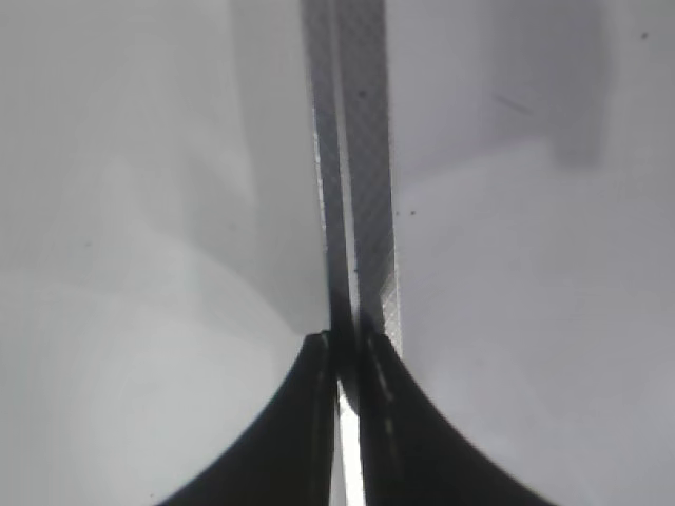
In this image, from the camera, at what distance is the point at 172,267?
15.4cm

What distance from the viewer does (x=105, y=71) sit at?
140mm

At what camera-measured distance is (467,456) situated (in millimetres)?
72

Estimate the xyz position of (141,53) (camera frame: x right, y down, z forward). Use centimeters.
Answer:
(-5.2, -4.8, 13.9)

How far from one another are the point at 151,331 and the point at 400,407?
10.0 centimetres

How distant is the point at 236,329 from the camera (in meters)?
0.16

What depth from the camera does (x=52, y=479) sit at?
17.7cm

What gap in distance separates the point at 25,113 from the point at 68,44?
0.073 ft

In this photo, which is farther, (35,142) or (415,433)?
(35,142)

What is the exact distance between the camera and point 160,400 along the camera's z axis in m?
0.17

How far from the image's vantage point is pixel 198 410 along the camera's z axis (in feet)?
0.55

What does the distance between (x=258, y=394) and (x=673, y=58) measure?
0.495 feet

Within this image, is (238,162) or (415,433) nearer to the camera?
(415,433)

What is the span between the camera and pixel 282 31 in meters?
0.14

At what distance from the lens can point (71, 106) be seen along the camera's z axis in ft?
0.47

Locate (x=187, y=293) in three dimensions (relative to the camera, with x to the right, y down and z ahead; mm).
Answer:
(-45, 17, 156)

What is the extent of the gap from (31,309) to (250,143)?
0.276 feet

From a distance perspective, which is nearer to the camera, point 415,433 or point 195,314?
point 415,433

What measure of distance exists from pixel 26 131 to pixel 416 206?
109mm

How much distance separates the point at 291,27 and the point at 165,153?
49 mm

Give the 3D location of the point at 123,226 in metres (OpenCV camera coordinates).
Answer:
(-0.062, -0.003, 0.150)
